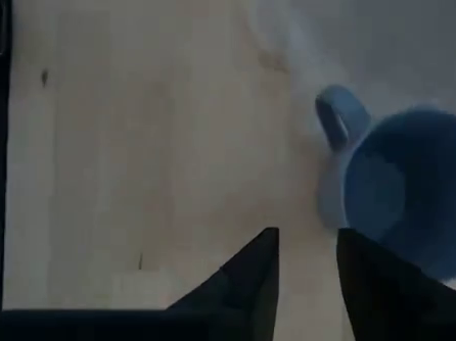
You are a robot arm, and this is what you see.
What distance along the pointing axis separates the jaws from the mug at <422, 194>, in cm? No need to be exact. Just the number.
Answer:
12
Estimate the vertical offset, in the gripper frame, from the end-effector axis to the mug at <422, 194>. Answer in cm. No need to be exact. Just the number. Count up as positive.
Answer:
-3
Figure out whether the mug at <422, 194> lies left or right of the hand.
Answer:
right
